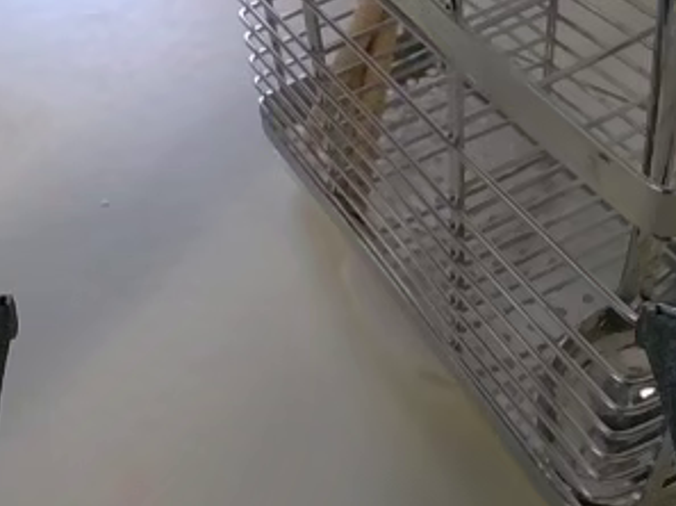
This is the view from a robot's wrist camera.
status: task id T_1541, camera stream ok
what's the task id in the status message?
the task id is T_1541
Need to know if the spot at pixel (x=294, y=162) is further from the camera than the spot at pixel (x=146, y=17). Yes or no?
no
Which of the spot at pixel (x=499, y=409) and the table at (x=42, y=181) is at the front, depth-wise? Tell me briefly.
The spot at pixel (x=499, y=409), it seems.
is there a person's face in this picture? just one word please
no
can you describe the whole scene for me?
a shiny wire rack takes up the right side of the view, with a long tan object leaning inside it near the far end. the rest is mostly a smooth, pale surface with soft reflections. small dark gripper parts poke in at the left and right edges.
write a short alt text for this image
a shiny metal wire rack with a tan object inside, sitting on a pale smooth surface.
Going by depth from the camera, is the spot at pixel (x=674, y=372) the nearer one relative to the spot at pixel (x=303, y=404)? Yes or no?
yes
